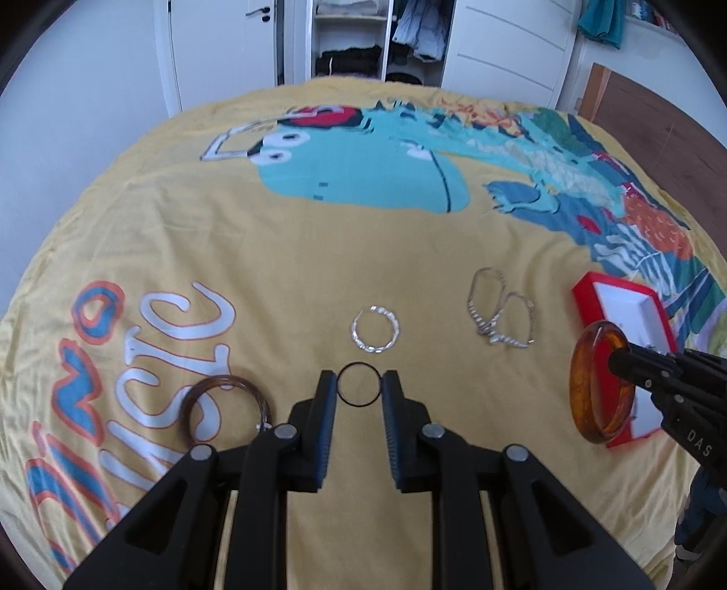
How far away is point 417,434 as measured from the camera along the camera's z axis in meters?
0.076

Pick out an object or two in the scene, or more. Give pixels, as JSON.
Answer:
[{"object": "silver chain necklace", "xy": [500, 315]}, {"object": "twisted silver hoop", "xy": [376, 335]}, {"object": "thin dark ring", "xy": [359, 368]}, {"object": "dark brown bangle", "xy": [227, 402]}]

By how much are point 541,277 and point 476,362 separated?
0.155 metres

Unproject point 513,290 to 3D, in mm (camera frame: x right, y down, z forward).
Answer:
(165, -17, 268)

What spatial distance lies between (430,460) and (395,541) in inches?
5.35

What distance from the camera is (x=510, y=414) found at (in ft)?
0.643

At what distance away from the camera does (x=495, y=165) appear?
438 mm

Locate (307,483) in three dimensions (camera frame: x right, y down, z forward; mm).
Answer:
(-14, 47, 62)

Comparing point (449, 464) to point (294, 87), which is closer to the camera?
point (449, 464)

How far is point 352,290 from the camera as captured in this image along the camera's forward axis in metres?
0.254

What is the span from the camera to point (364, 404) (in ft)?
0.652

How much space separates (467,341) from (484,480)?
182mm

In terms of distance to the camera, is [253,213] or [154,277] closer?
[154,277]

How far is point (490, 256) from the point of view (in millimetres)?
292

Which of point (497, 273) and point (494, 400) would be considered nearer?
point (494, 400)

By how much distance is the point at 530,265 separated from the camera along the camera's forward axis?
290mm

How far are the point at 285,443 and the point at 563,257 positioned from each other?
395 mm

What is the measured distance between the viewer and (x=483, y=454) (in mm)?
68
